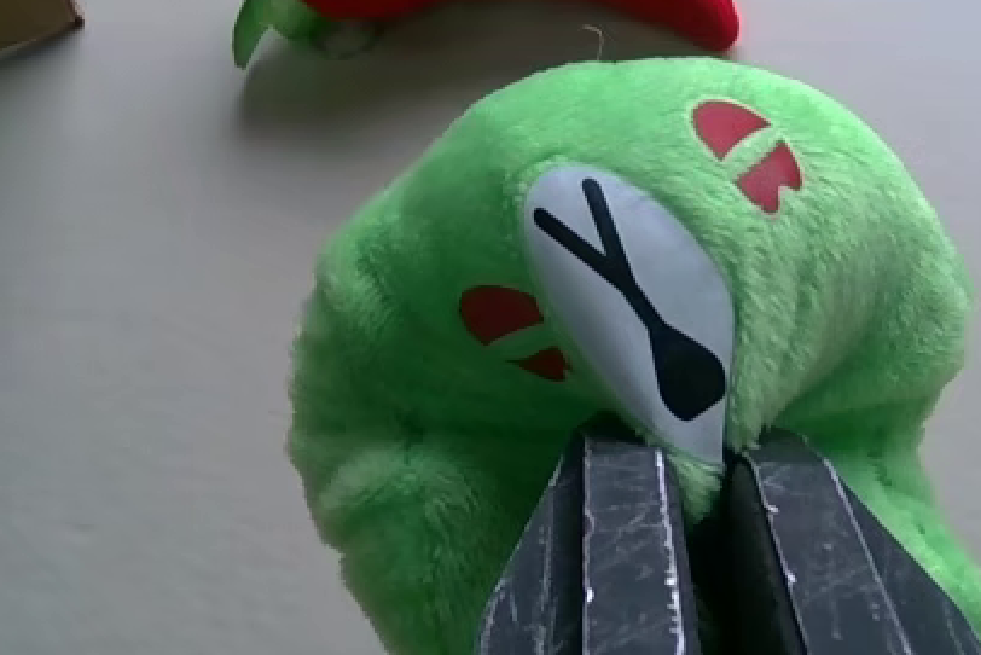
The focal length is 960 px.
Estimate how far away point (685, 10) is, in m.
0.235
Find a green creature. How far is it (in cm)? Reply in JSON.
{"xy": [677, 245], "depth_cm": 9.0}
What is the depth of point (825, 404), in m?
0.102
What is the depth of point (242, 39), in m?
0.234
